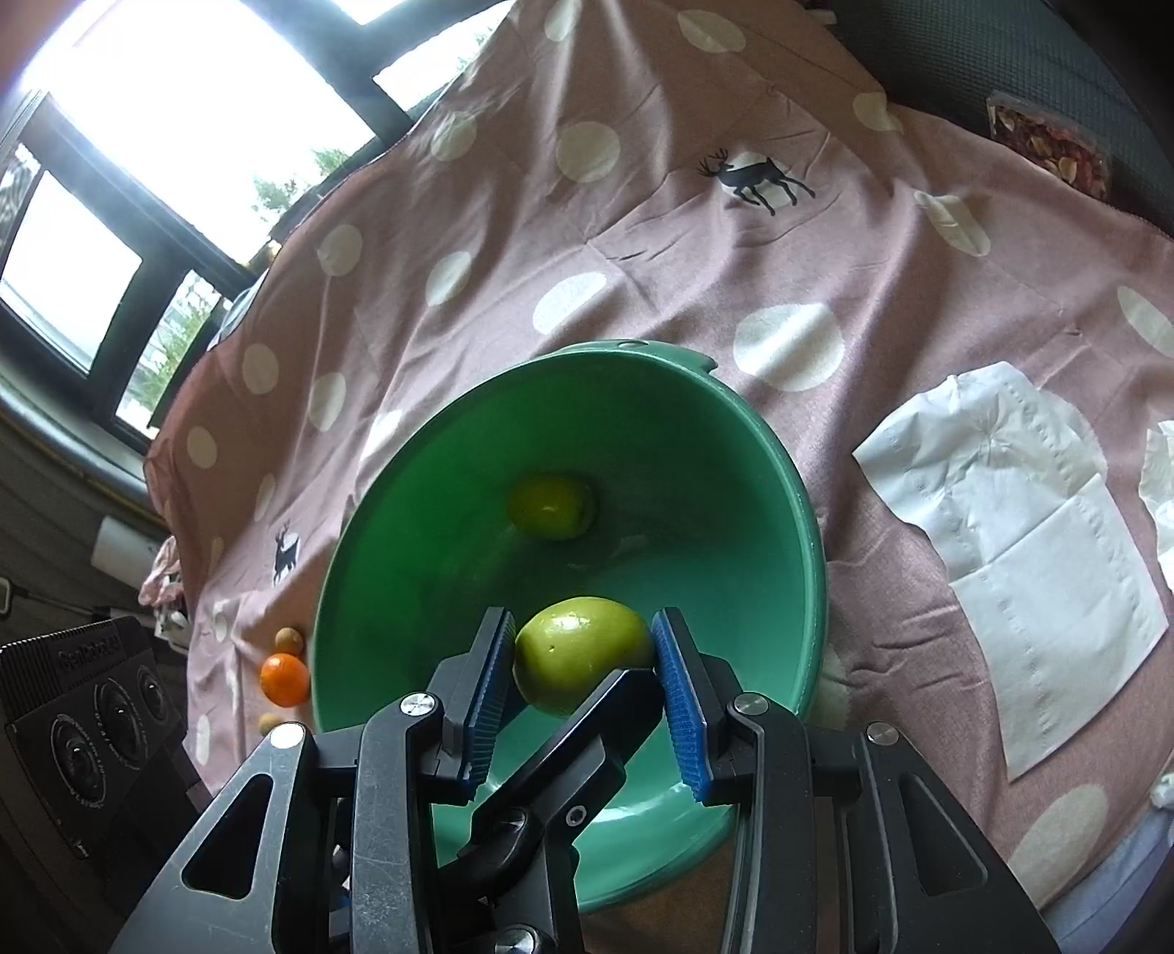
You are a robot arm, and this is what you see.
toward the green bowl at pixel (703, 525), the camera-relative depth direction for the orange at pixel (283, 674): closer
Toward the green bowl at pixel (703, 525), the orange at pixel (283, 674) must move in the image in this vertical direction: up.
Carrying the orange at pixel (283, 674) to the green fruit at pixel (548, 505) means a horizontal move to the right in the frame.
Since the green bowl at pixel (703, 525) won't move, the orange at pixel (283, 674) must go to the right in the image to meet it.
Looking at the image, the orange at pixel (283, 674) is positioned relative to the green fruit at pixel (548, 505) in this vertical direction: down.
